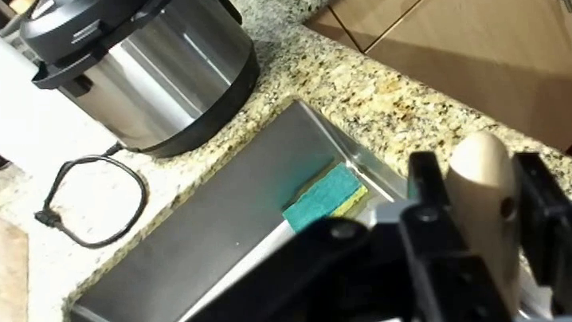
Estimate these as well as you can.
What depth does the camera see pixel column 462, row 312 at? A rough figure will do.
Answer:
approximately 9 centimetres
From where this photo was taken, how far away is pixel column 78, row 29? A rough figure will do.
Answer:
approximately 70 centimetres
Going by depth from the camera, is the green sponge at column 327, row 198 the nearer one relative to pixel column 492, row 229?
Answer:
no
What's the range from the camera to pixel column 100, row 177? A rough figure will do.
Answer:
approximately 93 centimetres
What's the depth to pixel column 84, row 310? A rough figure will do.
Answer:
approximately 79 centimetres
